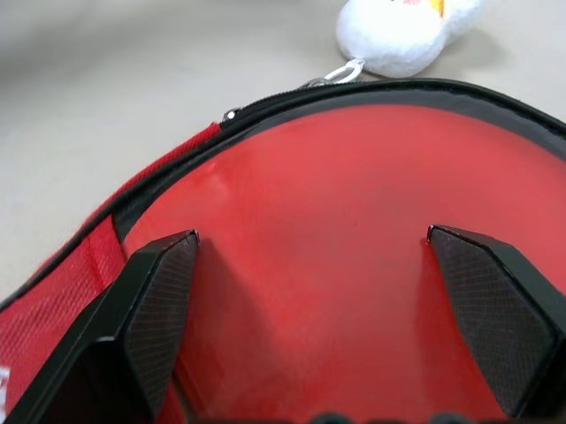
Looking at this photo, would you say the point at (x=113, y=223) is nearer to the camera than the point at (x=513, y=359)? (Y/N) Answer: N
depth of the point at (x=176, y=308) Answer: 3.3 inches
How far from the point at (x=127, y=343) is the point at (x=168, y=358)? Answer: 0.7 inches
